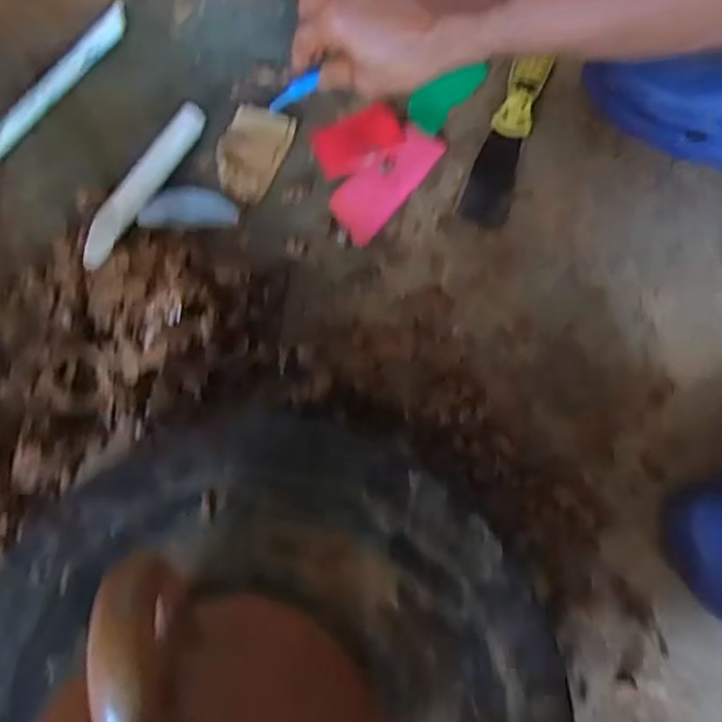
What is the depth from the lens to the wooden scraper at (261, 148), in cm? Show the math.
Edge pixels: (284, 113), (239, 202)
True span parallel to the image plane ~ 8.4 cm
Span in pixels = sqrt((284 - 239)**2 + (202 - 113)**2) = 100 px
Focal length ~ 630 px
Distance = focal length * true span / span in pixels = 630 * 8.4 / 100 = 52.9 cm
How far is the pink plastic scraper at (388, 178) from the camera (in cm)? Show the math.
Edge pixels: (441, 139), (348, 236)
True span parallel to the image plane ~ 11.2 cm
Span in pixels = sqrt((441 - 348)**2 + (236 - 139)**2) = 134 px
Distance = focal length * true span / span in pixels = 630 * 11.2 / 134 = 52.7 cm
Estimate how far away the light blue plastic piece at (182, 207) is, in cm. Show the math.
Edge pixels: (139, 212), (239, 212)
True span parallel to the image plane ~ 8.1 cm
Span in pixels = 239 - 139 = 100 px
Distance = focal length * true span / span in pixels = 630 * 8.1 / 100 = 51.0 cm
